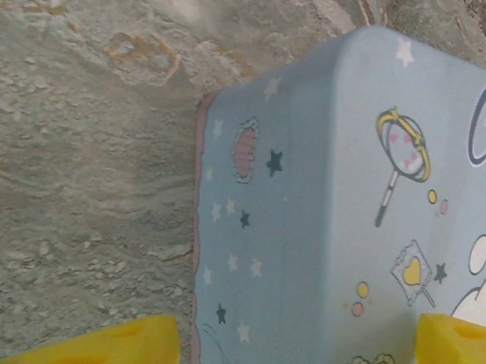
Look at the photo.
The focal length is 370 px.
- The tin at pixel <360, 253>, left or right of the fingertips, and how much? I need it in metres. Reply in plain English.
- Roughly 0.013 m to the right for the tin at pixel <360, 253>.
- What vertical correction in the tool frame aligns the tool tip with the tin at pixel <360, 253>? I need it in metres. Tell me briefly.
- 0.027 m up relative to the gripper axis.
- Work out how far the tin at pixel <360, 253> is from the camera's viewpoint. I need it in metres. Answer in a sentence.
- I'd estimate 0.078 m.
